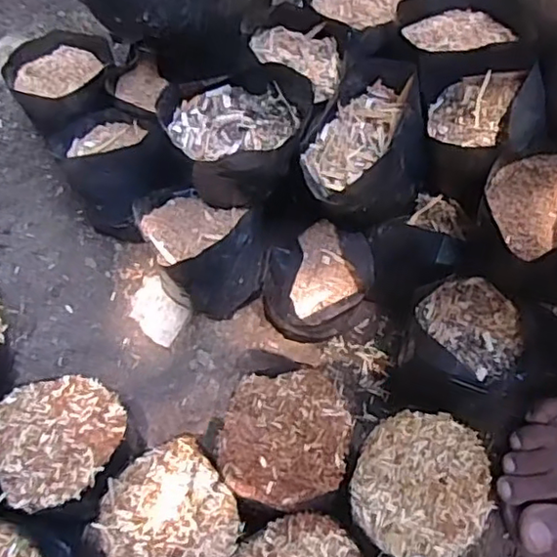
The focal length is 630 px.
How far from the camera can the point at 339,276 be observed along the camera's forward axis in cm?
50.3

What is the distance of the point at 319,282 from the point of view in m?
0.501

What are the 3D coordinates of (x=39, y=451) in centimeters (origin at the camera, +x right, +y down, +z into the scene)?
(-16.1, 11.7, 42.6)

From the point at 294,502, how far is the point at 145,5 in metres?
0.333

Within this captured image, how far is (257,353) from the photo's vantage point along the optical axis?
55.2 centimetres

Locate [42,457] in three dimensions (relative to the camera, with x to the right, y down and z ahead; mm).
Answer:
(-158, 120, 425)

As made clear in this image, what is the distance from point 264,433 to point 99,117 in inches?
13.60

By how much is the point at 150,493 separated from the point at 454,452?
20.1cm

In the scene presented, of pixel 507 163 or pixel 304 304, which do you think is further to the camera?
pixel 304 304

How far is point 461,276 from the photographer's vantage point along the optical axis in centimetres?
48.2

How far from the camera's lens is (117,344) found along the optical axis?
1.863ft

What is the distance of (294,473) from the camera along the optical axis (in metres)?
0.403

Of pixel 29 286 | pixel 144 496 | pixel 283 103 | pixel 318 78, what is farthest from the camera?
pixel 29 286

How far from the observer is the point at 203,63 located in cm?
54.9

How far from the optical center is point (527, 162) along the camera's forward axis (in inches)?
17.51

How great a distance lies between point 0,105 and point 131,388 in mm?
372

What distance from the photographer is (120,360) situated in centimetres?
56.0

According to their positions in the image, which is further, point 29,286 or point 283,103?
point 29,286

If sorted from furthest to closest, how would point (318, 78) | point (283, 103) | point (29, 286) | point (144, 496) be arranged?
point (29, 286)
point (318, 78)
point (283, 103)
point (144, 496)

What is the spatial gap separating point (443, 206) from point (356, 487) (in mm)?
235

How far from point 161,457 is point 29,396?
10.6 cm

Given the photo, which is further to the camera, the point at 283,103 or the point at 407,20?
the point at 407,20

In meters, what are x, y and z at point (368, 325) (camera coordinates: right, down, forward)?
(0.080, 0.042, 0.557)
